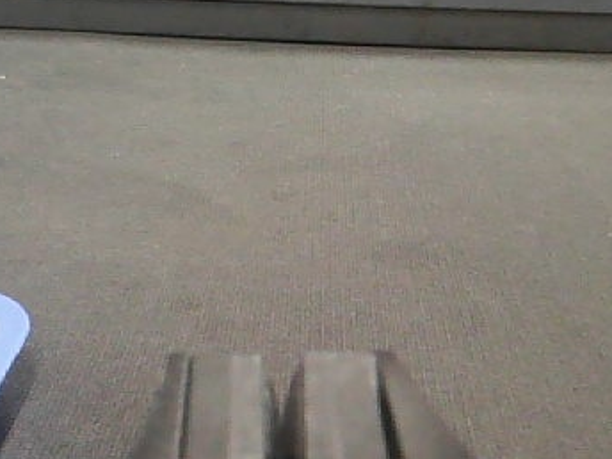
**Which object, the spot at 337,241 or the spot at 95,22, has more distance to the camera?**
spot at 95,22

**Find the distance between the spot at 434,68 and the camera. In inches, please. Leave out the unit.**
32.9

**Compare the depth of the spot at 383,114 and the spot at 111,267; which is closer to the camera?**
spot at 111,267

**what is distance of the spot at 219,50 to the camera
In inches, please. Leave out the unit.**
34.2

